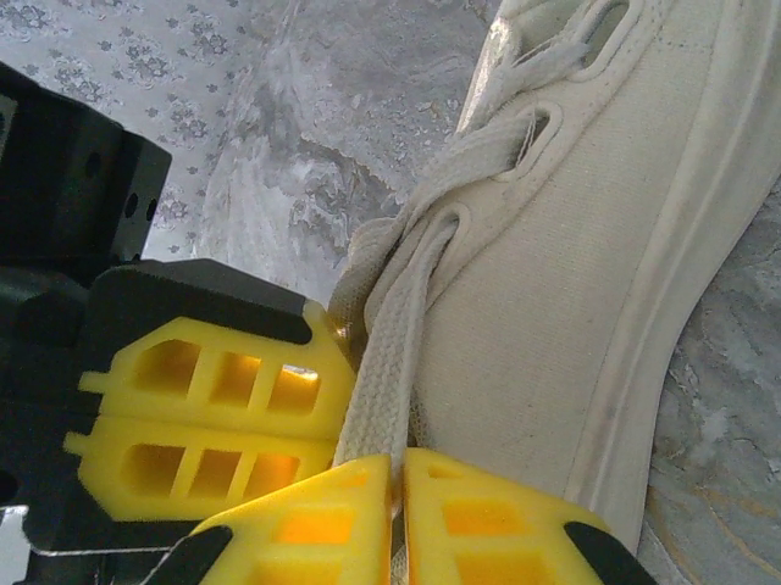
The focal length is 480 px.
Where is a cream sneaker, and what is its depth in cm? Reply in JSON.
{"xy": [527, 293], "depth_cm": 10.8}
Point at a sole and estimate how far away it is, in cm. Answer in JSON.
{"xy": [696, 237], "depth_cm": 11.5}
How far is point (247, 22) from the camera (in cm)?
65.5
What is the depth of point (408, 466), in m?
0.082
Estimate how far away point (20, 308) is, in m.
0.073
